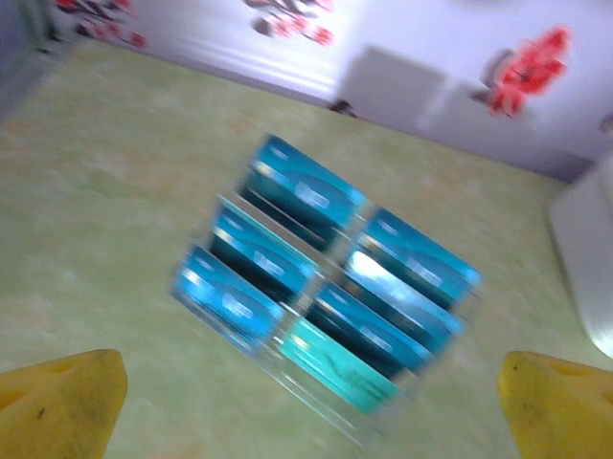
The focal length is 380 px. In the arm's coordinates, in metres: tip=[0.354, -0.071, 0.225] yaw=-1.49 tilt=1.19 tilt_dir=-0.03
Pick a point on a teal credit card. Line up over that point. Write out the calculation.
Teal credit card: at (307, 346)
Going straight down, the gripper lands at: (228, 453)
Gap right in the picture ≈ 0.046 m
Gap up in the picture ≈ 0.069 m
Picture right, in the arm's axes = (cos(yaw), sin(yaw)) = (cos(-1.49), sin(-1.49)) = (0.081, -0.997)
Picture up, in the arm's axes = (-sin(yaw), cos(yaw)) = (0.997, 0.081)
Move = gap right · picture right + gap up · picture up = 0.046 · (0.081, -0.997) + 0.069 · (0.997, 0.081) = (0.073, -0.040) m
Goal = tip + move = (0.354, -0.071) + (0.073, -0.040) = (0.427, -0.111) m
Length of the move = √(0.073² + (-0.040)²) = 0.083 m
Lined up already (within 0.02 m)? 0.083 ≥ 0.02, so no
